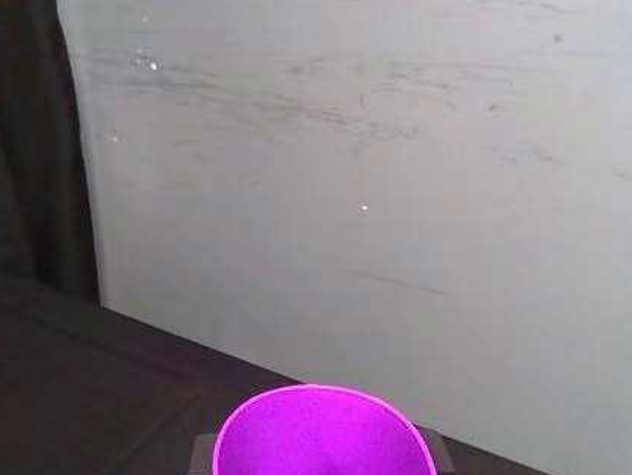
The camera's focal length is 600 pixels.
(1) Guess how far the spot at (614, 294) is from the lens.
Solution: 631 mm.
(2) Under 400 mm from the camera, the spot at (262, 418)? Return a boolean.
Solution: True
(3) When you look at this photo, can you tell me which of the two, the spot at (555, 362) or the spot at (111, 285), is positioned farther away from the camera that took it?
Solution: The spot at (111, 285).
(4) Give me the depth of the spot at (629, 339).
Solution: 638 mm.
